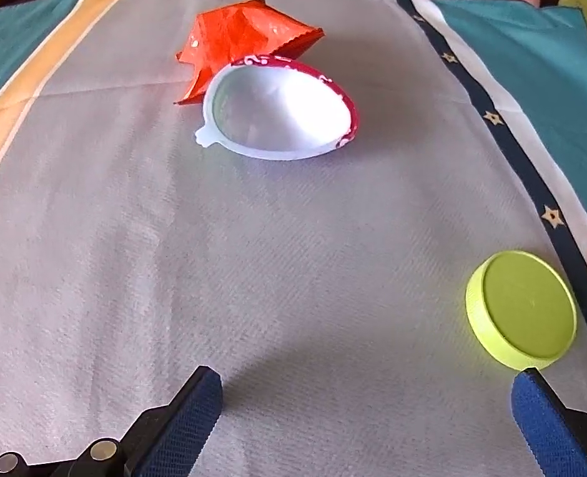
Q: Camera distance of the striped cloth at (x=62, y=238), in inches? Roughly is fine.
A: roughly 6 inches
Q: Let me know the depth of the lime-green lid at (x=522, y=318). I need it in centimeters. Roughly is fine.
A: roughly 13 centimeters
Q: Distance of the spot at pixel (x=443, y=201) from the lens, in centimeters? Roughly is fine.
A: roughly 18 centimeters
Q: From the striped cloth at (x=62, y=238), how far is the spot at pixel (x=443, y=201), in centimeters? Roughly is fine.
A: roughly 18 centimeters
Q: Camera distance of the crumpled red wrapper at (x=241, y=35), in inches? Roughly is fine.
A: roughly 7 inches
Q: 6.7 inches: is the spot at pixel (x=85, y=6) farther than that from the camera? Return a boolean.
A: true
